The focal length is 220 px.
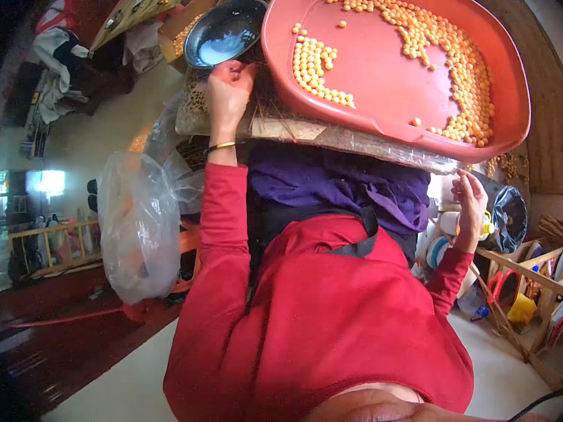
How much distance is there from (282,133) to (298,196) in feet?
0.46

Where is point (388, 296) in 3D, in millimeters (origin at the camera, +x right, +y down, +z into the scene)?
(128, 104, 224)

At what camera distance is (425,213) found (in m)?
0.39

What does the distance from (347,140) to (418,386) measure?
36.0 cm

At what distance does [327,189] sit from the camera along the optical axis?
43.8cm

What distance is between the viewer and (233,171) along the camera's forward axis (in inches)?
12.40

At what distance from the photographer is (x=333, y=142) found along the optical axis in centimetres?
34.7

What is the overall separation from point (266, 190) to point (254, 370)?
1.202ft

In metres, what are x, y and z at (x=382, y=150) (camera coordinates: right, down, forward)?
(0.170, -0.105, 0.329)

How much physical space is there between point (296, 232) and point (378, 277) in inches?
6.40

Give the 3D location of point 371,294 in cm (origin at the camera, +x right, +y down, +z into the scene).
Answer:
(10.2, 9.7, 22.2)

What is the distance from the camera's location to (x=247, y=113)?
14.75 inches

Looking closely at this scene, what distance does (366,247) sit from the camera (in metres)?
0.30

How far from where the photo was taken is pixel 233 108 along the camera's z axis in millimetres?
274

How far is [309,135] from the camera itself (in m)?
0.35

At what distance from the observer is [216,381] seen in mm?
135
